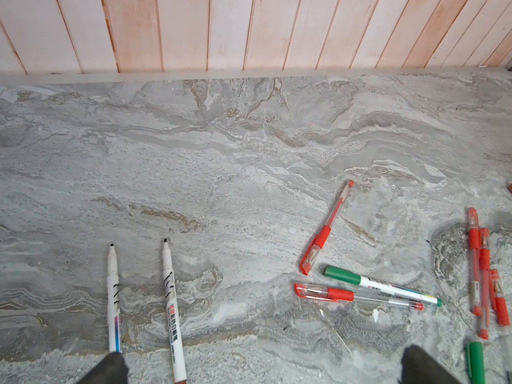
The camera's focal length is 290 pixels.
Question: What is the projected distance from the fingertips to the green cap at pixel (332, 272) along the approach direction, in cm? A rough figure will do.
Answer: ~19 cm.

Question: How far do I need to slide sideways to line up with the red pen at pixel (318, 242), in cm? A rough figure will do.
Answer: Right: 7 cm.

Question: In 3D, how far are the fingertips from the white marker at pixel (176, 345), in cm? A rough figure will do.
Answer: ~19 cm.

Question: Moving forward 10 cm along where it's aimed, does the hand stay short of the red pen at pixel (318, 242)? (yes/no)
Answer: Yes.

